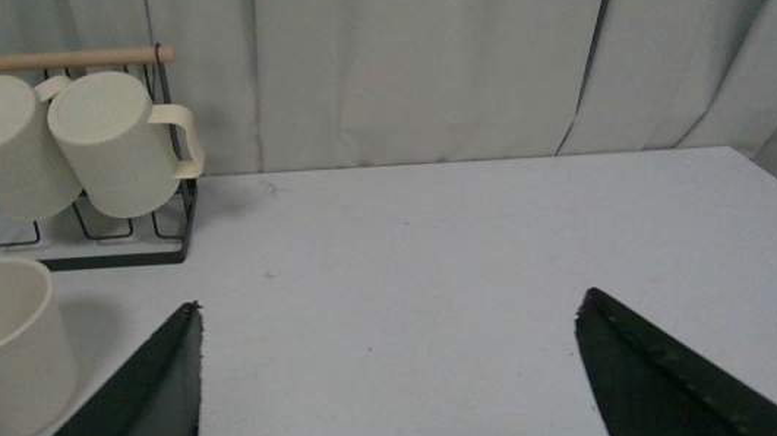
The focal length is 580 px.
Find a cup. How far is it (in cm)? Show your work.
Location: (109, 129)
Edges: (92, 75), (166, 200)
Span in the image = sqrt((166 - 92)^2 + (200 - 75)^2) = 145 px
Real span: about 11.5 cm
Distance = focal length * real span / span in the image = 580 * 11.5 / 145 = 46.0 cm
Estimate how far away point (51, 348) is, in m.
0.358
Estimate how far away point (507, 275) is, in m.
0.498
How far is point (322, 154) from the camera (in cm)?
62.9
